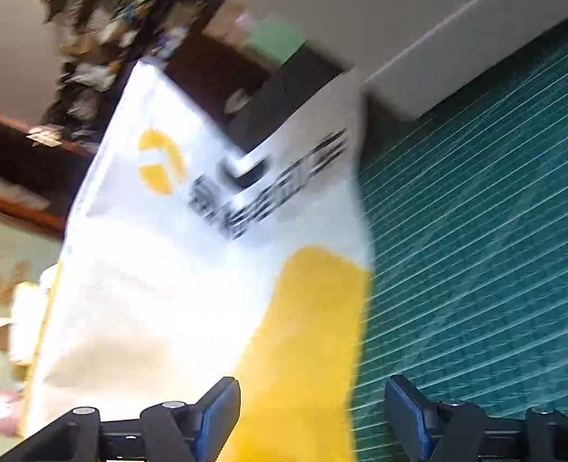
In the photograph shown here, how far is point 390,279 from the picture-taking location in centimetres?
17.6

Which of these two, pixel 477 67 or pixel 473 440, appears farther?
pixel 477 67

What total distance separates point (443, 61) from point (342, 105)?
4.44 inches

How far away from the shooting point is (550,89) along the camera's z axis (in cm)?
13.6

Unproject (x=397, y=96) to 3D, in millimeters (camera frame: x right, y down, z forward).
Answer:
(50, -62, 171)

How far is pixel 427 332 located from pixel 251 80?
188.1cm

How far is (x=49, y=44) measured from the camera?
1853 mm

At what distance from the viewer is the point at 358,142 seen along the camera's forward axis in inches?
9.24

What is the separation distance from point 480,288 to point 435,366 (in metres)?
0.034

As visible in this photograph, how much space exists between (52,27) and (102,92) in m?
0.540

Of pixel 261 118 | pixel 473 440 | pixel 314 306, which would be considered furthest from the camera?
pixel 261 118

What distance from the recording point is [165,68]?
180.2 cm

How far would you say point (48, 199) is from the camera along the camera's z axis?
95.56 inches

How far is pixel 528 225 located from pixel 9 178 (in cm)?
287.3

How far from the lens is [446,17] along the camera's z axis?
0.442ft

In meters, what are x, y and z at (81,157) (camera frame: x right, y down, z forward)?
(-1.124, -0.436, 2.045)

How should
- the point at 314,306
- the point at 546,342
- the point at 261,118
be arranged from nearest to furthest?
the point at 546,342 → the point at 314,306 → the point at 261,118

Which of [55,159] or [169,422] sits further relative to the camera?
[55,159]

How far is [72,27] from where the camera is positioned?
1770 millimetres

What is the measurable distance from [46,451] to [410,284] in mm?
146

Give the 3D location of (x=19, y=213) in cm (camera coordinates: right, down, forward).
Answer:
(-128.3, -12.9, 167.5)

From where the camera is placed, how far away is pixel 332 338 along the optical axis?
187 mm

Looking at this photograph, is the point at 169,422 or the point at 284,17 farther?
the point at 284,17
